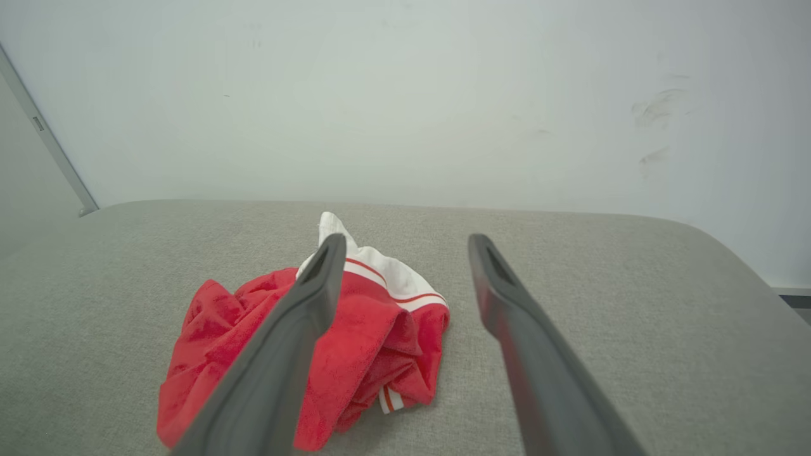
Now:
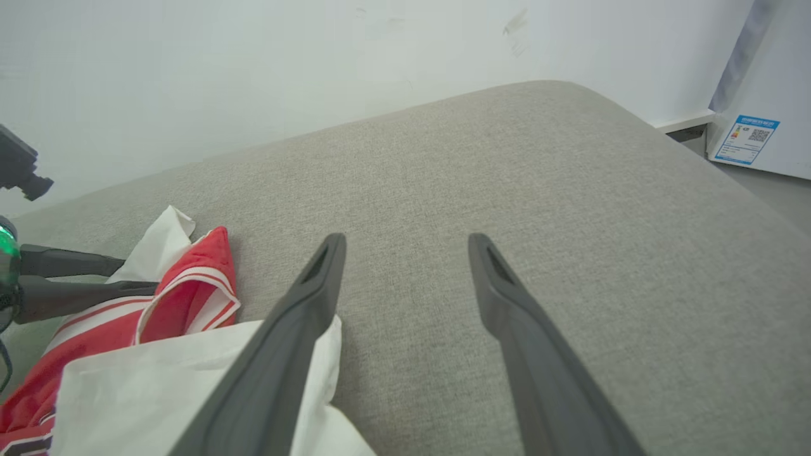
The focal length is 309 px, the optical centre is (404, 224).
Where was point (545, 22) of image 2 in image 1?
[683, 163]
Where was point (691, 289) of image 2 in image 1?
out of view
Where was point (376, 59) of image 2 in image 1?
[515, 158]
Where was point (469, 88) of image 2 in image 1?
[591, 201]
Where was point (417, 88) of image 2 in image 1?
[543, 189]
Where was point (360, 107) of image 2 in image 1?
[486, 191]
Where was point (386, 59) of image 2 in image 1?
[524, 160]
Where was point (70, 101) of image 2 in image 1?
[267, 125]
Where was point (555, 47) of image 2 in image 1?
[687, 186]
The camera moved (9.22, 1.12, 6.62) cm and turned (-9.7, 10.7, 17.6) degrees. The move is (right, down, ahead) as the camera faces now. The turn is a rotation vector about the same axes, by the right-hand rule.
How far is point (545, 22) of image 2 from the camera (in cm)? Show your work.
Same point in image 1: (683, 163)
Lens distortion: too large to triangulate
Estimated depth ≈ 54.2 cm
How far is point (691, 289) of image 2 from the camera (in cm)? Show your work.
Same point in image 1: out of view, so can't triangulate
Estimated depth ≈ 17.1 cm
